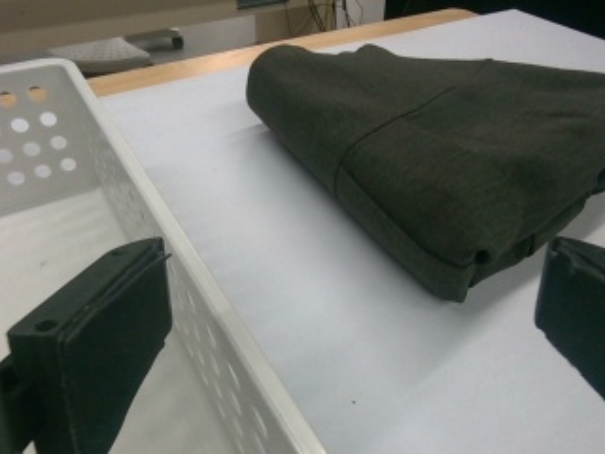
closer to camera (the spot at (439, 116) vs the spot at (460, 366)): The spot at (460, 366).
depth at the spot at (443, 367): 7.5 inches.
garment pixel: (466, 133)
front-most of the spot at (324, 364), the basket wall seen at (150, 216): The basket wall seen at (150, 216).
